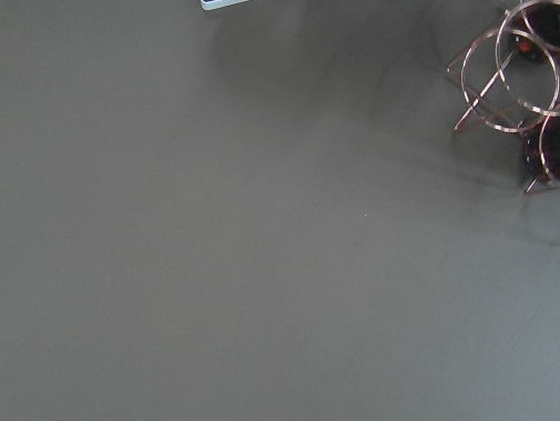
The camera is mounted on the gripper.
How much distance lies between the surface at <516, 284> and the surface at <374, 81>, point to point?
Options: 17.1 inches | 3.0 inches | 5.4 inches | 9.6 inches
9.6 inches
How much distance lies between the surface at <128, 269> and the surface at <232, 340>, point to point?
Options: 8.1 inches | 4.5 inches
4.5 inches
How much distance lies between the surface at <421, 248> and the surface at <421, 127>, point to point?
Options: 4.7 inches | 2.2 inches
4.7 inches
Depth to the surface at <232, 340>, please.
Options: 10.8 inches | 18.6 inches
18.6 inches
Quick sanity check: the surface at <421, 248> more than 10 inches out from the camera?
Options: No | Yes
Yes
